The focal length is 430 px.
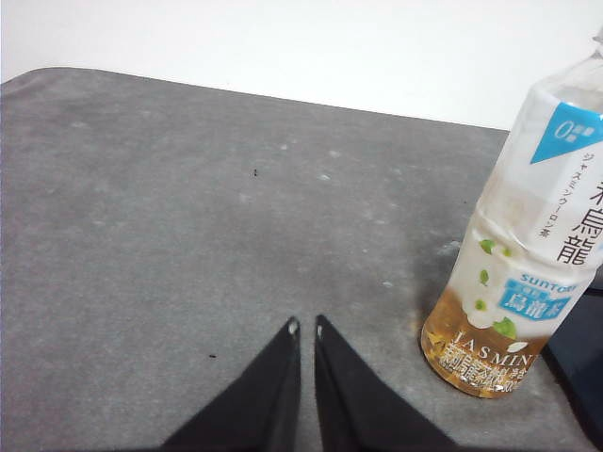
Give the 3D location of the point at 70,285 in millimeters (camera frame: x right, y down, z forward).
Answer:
(-155, 38, 280)

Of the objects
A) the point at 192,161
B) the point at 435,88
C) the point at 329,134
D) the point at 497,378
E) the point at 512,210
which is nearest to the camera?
the point at 512,210

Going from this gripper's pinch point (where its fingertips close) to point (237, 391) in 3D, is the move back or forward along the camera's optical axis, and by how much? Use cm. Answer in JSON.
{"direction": "back", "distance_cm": 4.1}

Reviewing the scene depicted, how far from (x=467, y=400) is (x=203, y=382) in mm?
151

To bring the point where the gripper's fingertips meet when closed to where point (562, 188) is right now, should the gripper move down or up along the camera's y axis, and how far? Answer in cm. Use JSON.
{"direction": "up", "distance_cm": 4.5}

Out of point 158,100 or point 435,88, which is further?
point 435,88

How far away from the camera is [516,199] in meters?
0.188

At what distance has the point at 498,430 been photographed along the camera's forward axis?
9.32 inches

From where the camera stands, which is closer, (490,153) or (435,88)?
(490,153)

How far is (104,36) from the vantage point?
0.629 meters

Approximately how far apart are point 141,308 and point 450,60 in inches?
23.25

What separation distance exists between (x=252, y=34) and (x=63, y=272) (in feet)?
1.550

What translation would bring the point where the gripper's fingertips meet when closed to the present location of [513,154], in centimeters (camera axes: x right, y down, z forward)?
(8.7, -6.1, 6.1)

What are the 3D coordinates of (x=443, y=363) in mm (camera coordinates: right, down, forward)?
(79, 80, 251)

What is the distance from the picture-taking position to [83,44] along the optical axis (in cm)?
63.5

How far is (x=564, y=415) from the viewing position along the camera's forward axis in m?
0.254

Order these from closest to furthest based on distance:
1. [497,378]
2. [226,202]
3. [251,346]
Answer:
1. [497,378]
2. [251,346]
3. [226,202]

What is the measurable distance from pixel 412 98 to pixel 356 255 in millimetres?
425

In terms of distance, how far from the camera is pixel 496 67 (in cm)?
66.7

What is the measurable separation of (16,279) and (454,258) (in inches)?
13.08

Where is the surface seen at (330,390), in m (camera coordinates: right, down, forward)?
(0.005, 0.034, 0.090)

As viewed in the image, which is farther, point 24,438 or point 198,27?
point 198,27

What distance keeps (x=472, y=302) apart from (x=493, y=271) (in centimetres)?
2.4

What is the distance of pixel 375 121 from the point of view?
662 mm

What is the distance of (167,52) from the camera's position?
643 mm

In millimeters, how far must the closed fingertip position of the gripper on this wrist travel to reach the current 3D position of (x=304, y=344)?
153

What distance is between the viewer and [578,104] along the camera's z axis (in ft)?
0.544
